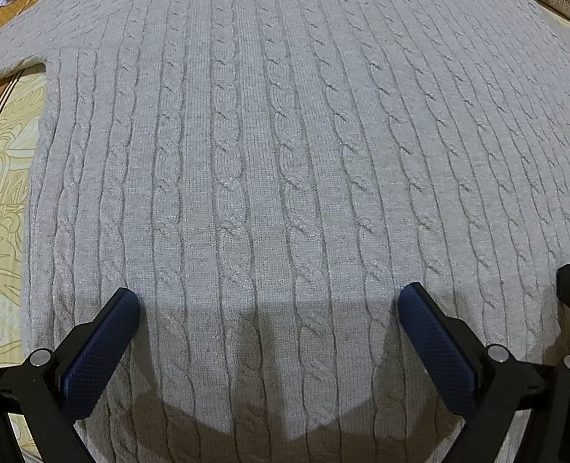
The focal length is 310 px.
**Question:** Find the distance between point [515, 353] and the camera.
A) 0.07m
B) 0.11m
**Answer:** B

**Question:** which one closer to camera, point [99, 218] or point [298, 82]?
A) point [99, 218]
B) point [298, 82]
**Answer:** A

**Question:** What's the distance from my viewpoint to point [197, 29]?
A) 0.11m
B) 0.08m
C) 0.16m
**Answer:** C

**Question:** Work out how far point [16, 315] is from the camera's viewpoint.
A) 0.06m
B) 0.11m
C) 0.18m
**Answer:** B

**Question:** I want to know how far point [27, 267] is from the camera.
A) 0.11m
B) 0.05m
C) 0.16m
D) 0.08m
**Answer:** A

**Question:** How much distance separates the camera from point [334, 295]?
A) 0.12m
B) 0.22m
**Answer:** A

